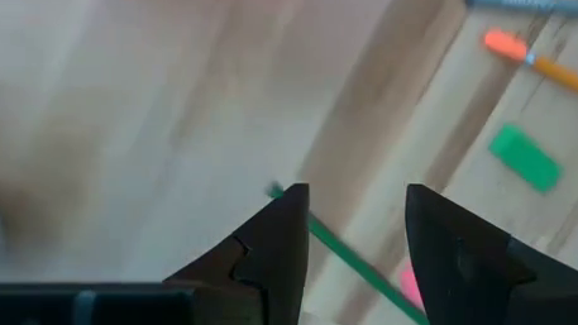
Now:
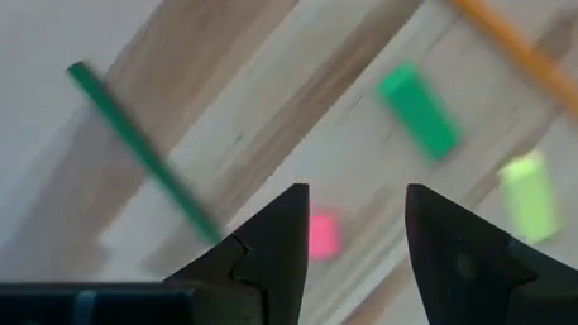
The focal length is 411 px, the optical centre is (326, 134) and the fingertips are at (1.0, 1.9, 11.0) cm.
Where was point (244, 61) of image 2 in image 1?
[389, 151]
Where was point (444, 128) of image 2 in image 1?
[544, 166]
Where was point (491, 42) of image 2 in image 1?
[570, 92]
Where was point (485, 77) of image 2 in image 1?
[570, 119]
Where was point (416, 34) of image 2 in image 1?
[512, 100]
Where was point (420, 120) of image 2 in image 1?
[527, 165]
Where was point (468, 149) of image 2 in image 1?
[566, 177]
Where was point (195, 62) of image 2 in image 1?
[353, 161]
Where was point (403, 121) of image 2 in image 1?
[513, 169]
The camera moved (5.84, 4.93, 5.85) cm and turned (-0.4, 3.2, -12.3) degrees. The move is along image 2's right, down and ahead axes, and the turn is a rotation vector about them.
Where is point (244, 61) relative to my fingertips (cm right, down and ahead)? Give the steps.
In image 1: (389, 151)
Lens distortion: small
With the camera's turn undone = (389, 151) rotated by (0.4, -3.2, 12.3) degrees = (361, 159)
Parallax in x = 361 − 244 = 117 px
Pixels from centre = 361 − 326 = 35 px
Depth = (focal length × move right − pixels from centre × move ahead) ÷ parallax = (411 × 5.84 − 35 × 5.85) ÷ 117 = (2400.24 − 204.75) ÷ 117 = 2195.49 ÷ 117 = 18.8 cm
Right of the camera = (x − centre x) × depth ÷ focal length = (244 − 326) × 18.8 ÷ 411 = -3.8 cm
Down from the camera = (y − centre y) × depth ÷ focal length = (61 − 134) × 18.8 ÷ 411 = -3.3 cm
From the fingertips = (right, down, depth) − fingertips = (-3.8, -3.3, 18.8) − (1.0, 1.9, 11.0) = (-4.8, -5.2, 7.8) cm
If I closed now, would that point be between the fingertips? no
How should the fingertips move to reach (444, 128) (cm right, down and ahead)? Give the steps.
In image 1: (544, 166)
Lens distortion: small
With the camera's turn undone = (544, 166) rotated by (0.4, -3.2, 12.3) degrees = (504, 204)
Parallax in y = 204 − 128 = 76 px
Pixels from centre = 204 − 134 = 70 px
Depth = (focal length × move down − pixels from centre × move ahead) ÷ parallax = (411 × 4.93 − 70 × 5.85) ÷ 76 = (2026.23 − 409.5) ÷ 76 = 1616.73 ÷ 76 = 21.3 cm
Right of the camera = (x − centre x) × depth ÷ focal length = (444 − 326) × 21.3 ÷ 411 = 6.1 cm
Down from the camera = (y − centre y) × depth ÷ focal length = (128 − 134) × 21.3 ÷ 411 = -0.3 cm
From the fingertips = (right, down, depth) − fingertips = (6.1, -0.3, 21.3) − (1.0, 1.9, 11.0) = (5.1, -2.2, 10.3) cm
If I closed now, would that point be between the fingertips? no
